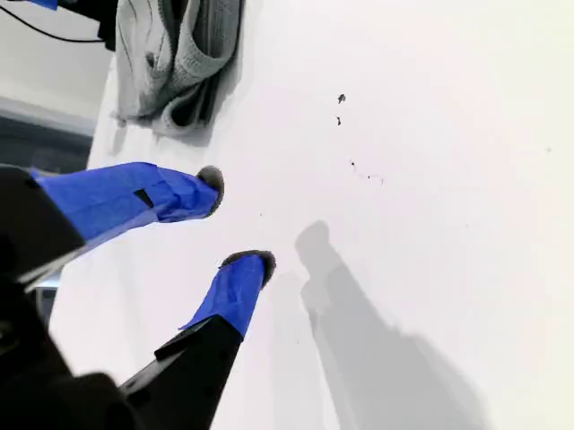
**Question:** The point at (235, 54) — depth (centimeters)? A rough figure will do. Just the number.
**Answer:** 22

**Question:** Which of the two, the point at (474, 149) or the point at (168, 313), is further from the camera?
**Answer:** point at (168, 313)

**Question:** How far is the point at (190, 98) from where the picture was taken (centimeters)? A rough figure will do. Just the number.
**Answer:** 24

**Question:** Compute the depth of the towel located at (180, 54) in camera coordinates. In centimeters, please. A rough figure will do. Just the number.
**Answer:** 21

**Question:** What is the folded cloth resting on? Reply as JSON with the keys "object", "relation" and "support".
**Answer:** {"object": "folded cloth", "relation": "on", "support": "white table"}

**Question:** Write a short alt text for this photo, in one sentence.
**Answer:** A gripper with blue-wrapped fingertips reaches over a white tabletop with a folded grey cloth near its edge.

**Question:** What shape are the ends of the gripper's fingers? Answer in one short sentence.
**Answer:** The ends of the fingers are rounded.

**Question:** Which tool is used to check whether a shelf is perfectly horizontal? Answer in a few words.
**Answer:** A spirit level

